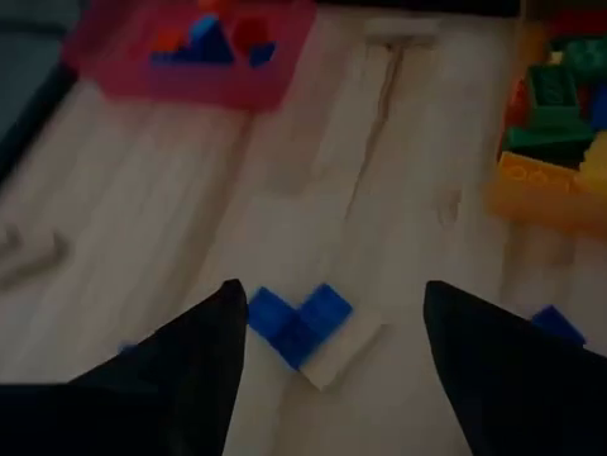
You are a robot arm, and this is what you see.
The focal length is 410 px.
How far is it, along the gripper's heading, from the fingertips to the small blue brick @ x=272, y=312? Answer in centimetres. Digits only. 18.5
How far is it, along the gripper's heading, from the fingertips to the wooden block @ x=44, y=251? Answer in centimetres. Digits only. 27.6
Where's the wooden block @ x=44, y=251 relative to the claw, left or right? left
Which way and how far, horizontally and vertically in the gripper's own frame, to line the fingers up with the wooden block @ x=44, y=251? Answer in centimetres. 26.8 to the left / 10.1 down
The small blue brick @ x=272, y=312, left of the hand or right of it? left
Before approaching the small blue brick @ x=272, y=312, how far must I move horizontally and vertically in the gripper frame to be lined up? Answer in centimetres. 3.4 to the left / 11.4 down
